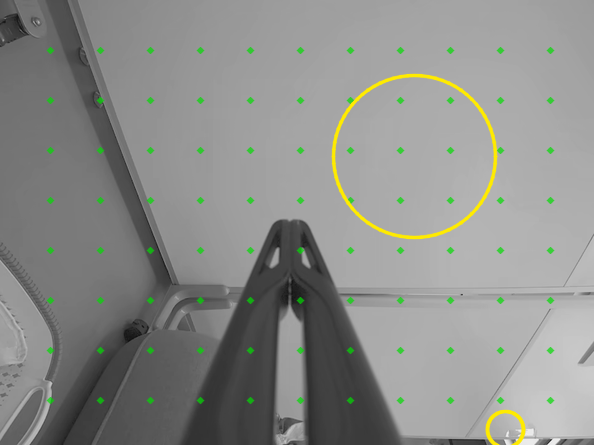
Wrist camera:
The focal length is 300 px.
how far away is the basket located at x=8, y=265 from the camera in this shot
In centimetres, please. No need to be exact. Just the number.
34
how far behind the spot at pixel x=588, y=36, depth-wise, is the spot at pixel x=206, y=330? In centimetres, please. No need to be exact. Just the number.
53
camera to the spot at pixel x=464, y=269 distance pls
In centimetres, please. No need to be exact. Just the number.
83
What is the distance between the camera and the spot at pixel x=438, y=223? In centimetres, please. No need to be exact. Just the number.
75
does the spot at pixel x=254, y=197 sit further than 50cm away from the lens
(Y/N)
Y
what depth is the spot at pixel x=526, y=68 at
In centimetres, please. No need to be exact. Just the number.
54
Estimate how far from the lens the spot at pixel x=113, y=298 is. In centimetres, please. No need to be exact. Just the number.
73
